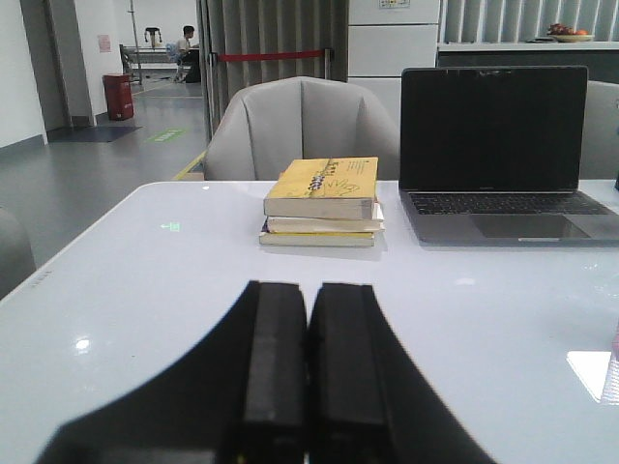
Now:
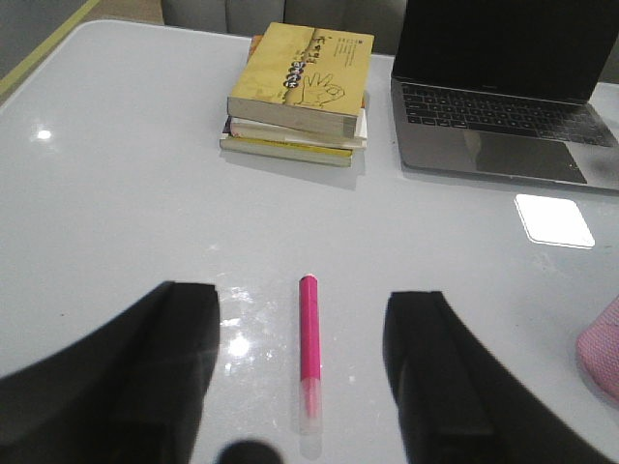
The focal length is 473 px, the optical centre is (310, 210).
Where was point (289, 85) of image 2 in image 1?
[313, 188]
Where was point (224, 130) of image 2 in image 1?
[262, 230]
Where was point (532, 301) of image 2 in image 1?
[562, 320]
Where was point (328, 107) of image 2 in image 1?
[346, 195]
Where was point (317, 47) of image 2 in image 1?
[333, 168]
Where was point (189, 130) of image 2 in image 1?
[232, 237]
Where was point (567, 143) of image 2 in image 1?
[565, 215]
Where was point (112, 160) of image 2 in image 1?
[170, 260]
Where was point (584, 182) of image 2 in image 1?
[588, 237]
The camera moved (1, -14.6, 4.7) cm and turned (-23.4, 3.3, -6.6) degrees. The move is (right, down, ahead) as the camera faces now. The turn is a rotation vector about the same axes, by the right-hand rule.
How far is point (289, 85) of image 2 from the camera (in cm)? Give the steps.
Match in image 1: (313, 188)
Lens distortion: small
Without the rotation = (313, 188) rotated by (23.4, -3.3, 6.6) degrees = (299, -22)
Disparity in y = -22 − 85 = -107 px
Pixels from centre = -22 − 210 = -232 px
Depth = (focal length × move down − pixels from centre × move ahead) / disparity = (473 × (-14.6) − (-232) × 4.7) / (-107) = (-6905.8 − (-1090.4)) / (-107) = -5815.4 / (-107) = 54.3 cm
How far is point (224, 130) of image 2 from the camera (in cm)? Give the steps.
Match in image 1: (262, 230)
Lens distortion: small
Without the rotation = (262, 230) rotated by (23.4, -3.3, 6.6) degrees = (239, 20)
Disparity in y = 20 − 130 = -110 px
Pixels from centre = 20 − 210 = -190 px
Depth = (focal length × move down − pixels from centre × move ahead) / disparity = (473 × (-14.6) − (-190) × 4.7) / (-110) = (-6905.8 − (-893)) / (-110) = -6012.8 / (-110) = 54.7 cm
